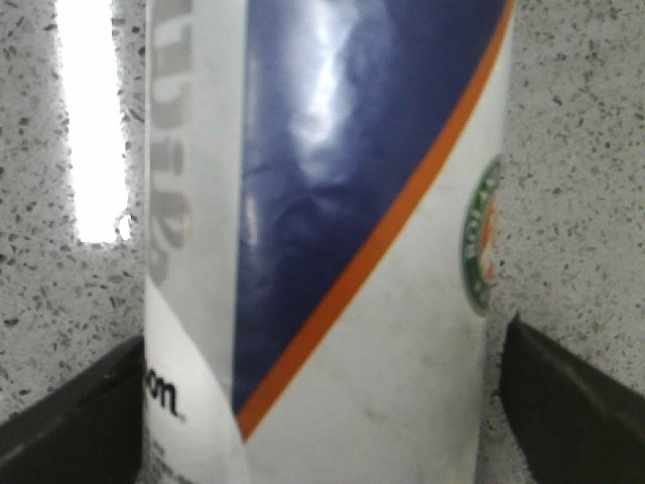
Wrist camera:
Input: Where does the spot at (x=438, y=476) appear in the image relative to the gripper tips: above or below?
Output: below
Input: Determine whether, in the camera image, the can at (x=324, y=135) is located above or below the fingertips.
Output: above
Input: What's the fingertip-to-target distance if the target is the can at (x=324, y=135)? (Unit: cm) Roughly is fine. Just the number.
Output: 6
